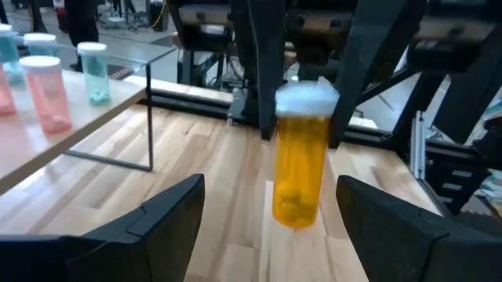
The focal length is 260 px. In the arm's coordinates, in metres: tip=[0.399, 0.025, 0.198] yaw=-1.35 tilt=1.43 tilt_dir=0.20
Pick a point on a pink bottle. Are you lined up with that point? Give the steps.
Pink bottle: at (41, 66)
Spot straight below the gripper: (275, 191)
Offset right in the picture ~ -0.177 m
Offset up in the picture ~ 0.114 m
Picture right, in the arm's axes = (cos(yaw), sin(yaw)) = (cos(-1.35), sin(-1.35)) = (0.219, -0.976)
Picture up, in the arm's axes = (-sin(yaw), cos(yaw)) = (0.976, 0.219)
Move = offset right * picture right + offset up * picture up = -0.177 * (0.219, -0.976) + 0.114 * (0.976, 0.219) = (0.073, 0.198) m
Target = tip + move = (0.399, 0.025) + (0.073, 0.198) = (0.472, 0.223) m
Distance to move = sqrt(0.073**2 + 0.198**2) = 0.211 m
Lined up (within 0.02 m)? 0.211 >= 0.02, so no
